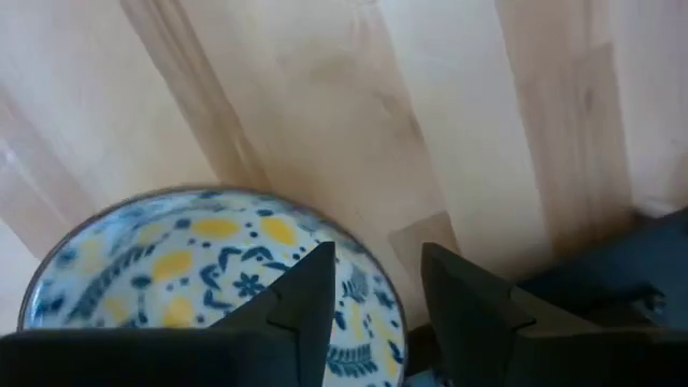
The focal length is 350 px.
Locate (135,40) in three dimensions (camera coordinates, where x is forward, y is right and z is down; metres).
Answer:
(0.129, -0.078, -0.058)

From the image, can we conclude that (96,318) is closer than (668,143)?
Yes

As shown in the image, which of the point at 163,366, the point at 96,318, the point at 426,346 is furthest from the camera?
the point at 426,346

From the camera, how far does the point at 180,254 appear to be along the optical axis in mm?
135

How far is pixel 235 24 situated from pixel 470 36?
0.298 feet

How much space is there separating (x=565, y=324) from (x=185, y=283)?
0.430 feet

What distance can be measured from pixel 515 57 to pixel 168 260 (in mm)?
160

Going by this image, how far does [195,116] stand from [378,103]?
7.4 cm

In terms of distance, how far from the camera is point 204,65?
134 millimetres

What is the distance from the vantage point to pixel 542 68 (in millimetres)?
144

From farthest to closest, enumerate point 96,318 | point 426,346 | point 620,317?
point 426,346 > point 620,317 > point 96,318

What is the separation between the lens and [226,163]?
0.146m

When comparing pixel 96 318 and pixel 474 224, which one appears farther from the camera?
pixel 474 224

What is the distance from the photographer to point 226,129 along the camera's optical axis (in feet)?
0.465

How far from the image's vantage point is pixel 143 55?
0.430ft

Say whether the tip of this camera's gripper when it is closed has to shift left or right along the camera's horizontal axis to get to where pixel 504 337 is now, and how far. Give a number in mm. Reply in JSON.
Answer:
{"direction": "right", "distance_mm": 18}

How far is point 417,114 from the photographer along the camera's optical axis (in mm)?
146

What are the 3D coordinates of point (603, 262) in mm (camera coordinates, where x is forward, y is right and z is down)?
(154, 115, 29)

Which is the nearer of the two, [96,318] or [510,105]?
[96,318]

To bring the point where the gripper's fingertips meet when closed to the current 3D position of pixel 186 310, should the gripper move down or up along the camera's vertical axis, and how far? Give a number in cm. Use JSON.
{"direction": "down", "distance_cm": 2.8}

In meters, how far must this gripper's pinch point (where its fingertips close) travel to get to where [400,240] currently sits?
0.056

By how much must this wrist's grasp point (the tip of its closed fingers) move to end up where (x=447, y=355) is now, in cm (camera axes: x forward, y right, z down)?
(-2.2, 1.5, 2.1)

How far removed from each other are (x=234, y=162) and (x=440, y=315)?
0.331 ft

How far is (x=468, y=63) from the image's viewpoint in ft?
0.463

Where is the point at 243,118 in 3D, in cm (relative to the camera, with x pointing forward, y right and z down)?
(14.1, -4.1, -3.1)

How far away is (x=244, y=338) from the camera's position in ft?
0.122

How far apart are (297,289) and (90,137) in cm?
12.1
